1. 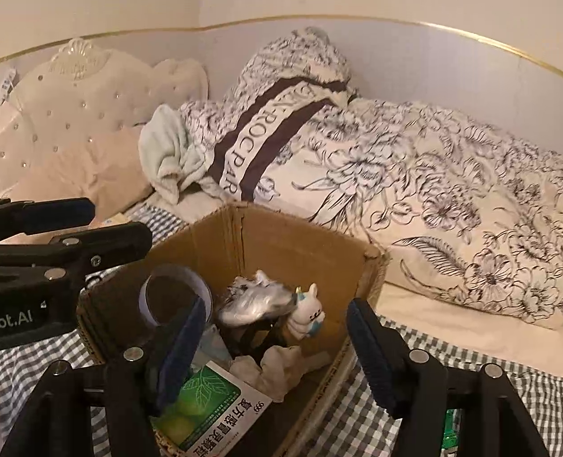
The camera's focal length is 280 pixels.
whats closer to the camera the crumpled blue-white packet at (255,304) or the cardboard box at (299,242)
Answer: the crumpled blue-white packet
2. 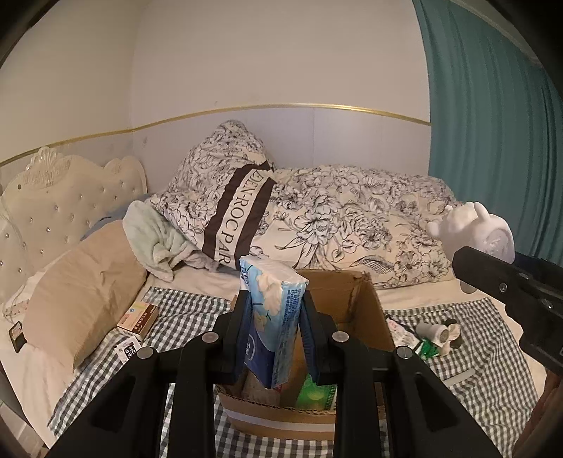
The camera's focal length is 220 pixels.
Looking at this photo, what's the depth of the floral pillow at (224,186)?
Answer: ~59.2 cm
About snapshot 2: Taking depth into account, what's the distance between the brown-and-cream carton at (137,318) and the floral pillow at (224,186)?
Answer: ~42.3 cm
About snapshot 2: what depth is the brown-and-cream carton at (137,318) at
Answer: ~42.7 cm
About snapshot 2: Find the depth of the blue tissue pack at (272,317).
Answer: ~10.3 cm
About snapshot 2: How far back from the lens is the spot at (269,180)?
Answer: ~67.7 cm
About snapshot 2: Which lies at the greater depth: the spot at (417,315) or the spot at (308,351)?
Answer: the spot at (417,315)
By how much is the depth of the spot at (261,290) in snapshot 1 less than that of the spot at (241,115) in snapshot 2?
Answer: 81.2 cm
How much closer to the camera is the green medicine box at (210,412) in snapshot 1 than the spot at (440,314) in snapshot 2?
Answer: 22.7 cm
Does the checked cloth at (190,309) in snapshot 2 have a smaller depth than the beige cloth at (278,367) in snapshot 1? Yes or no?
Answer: no
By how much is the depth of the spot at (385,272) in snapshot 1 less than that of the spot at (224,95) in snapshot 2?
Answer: 81.8 cm
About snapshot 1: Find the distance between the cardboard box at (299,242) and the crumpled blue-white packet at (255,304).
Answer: ~9.9 cm
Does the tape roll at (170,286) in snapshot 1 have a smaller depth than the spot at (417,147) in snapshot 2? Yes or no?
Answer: yes
